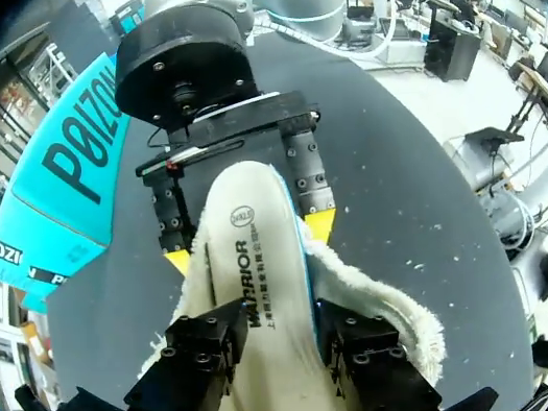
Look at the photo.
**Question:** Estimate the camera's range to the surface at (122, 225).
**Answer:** 220 mm or so.

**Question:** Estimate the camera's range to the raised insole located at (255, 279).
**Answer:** 113 mm or so.

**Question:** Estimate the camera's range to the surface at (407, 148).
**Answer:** 186 mm or so.

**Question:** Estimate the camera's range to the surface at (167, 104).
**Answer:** 100 mm or so.

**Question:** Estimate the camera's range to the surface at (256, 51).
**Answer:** 355 mm or so.

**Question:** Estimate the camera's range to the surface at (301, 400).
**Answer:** 81 mm or so.

